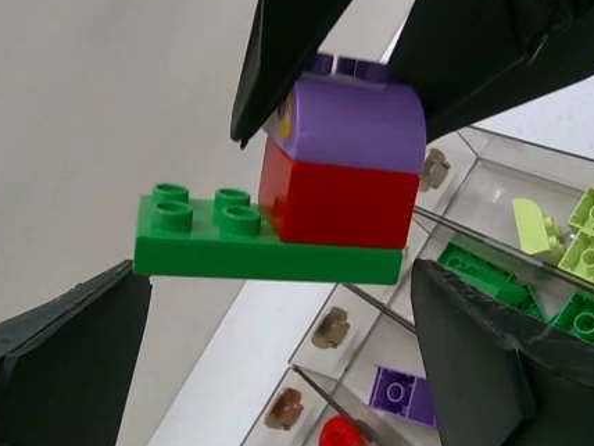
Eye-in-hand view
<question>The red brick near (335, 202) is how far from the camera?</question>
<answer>124 mm.</answer>
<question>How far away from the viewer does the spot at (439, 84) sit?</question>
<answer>139 mm.</answer>
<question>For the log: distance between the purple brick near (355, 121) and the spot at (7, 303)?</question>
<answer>438 mm.</answer>
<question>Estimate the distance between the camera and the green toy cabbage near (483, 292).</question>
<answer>Not in this picture.</answer>
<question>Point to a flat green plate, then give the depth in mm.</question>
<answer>(251, 249), 121 mm</answer>
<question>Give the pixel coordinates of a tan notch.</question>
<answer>(332, 327)</answer>
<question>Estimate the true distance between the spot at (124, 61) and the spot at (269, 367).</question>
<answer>314 mm.</answer>
